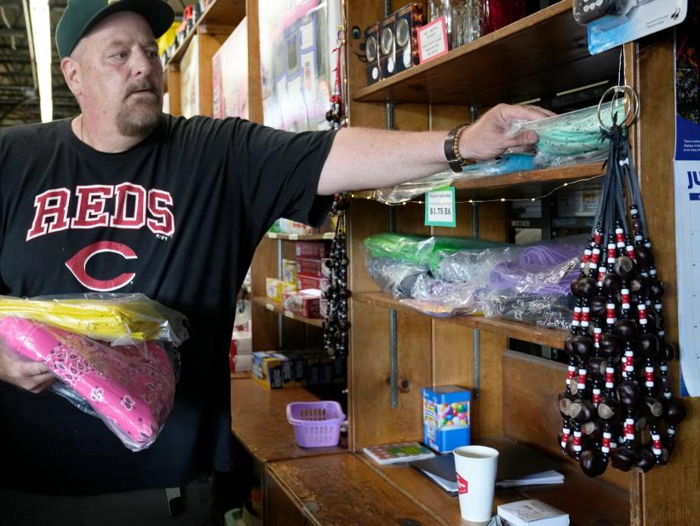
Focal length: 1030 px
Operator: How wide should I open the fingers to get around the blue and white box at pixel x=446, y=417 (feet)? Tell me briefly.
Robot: About 0.3 ft across.
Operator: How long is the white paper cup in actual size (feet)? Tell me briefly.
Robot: Best guess, 0.4 ft.
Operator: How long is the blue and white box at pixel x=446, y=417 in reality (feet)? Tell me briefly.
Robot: Maybe 0.4 ft.
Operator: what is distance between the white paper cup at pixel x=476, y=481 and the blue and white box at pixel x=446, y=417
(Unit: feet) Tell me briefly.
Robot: The distance is about 1.1 ft.
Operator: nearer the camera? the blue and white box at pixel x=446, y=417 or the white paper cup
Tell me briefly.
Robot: Pretty sure it's the white paper cup.
